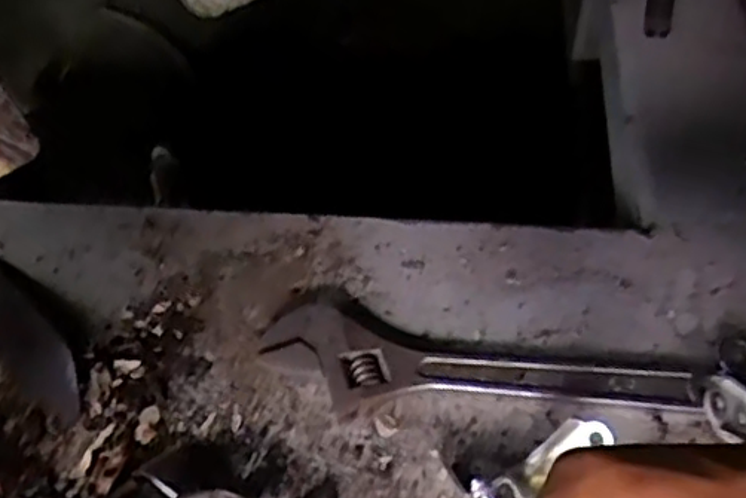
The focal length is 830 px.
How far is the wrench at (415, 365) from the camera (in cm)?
62.6
